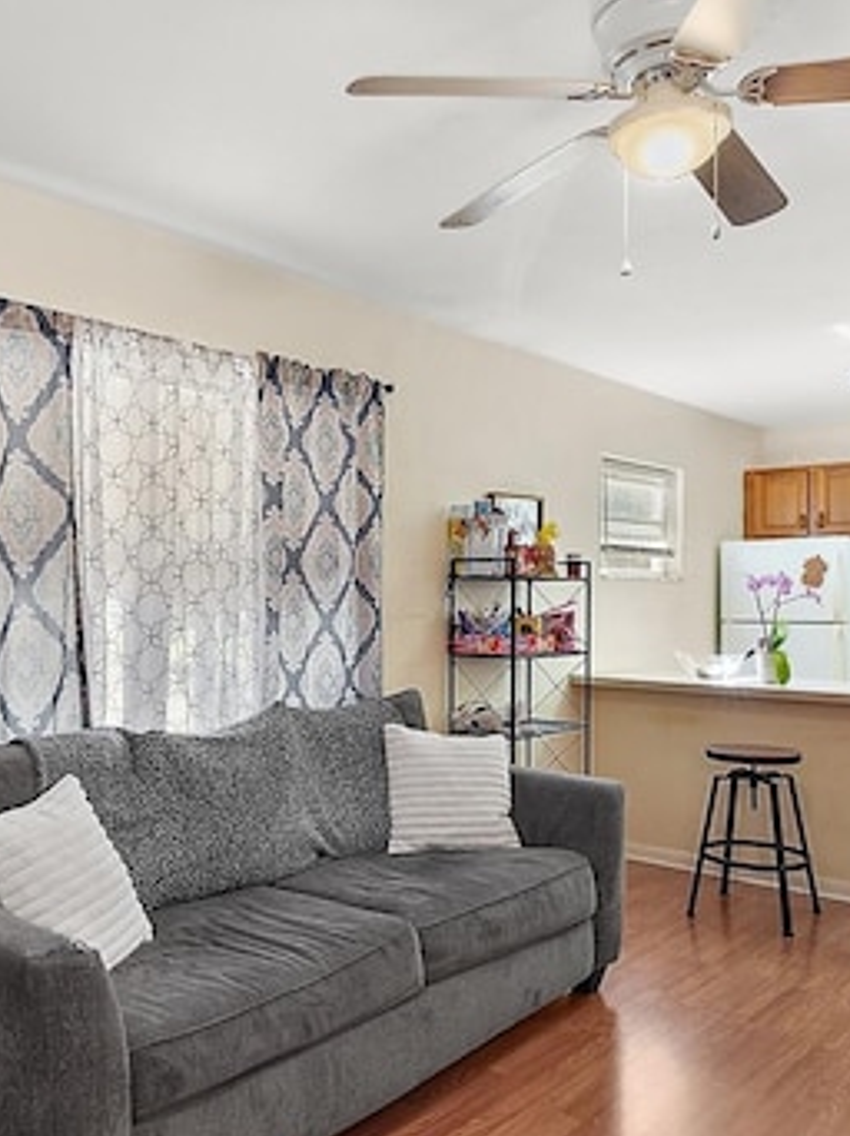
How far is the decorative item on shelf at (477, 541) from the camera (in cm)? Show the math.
Edges: (482, 498), (481, 574)
Real size ≈ 32.1 cm
Apparent size = √((482 − 481)² + (574 − 498)²) = 76 px
Focal length ≈ 1020 px
Depth = focal length × real size ÷ apparent size = 1020 × 32.1 ÷ 76 = 430.8 cm
